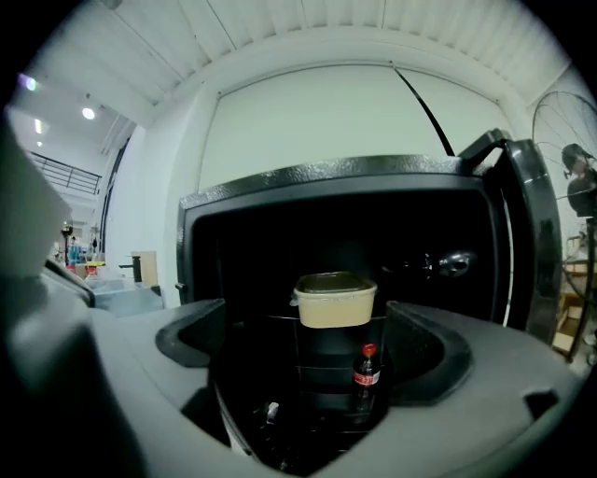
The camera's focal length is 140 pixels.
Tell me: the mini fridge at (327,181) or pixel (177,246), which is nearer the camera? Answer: mini fridge at (327,181)
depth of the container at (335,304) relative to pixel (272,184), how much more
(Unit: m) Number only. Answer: 0.042
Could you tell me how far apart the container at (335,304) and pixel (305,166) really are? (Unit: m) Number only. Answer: 0.154
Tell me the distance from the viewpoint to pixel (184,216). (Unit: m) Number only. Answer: 0.143
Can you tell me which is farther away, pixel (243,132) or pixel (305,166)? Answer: pixel (243,132)
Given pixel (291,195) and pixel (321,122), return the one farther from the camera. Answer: pixel (321,122)
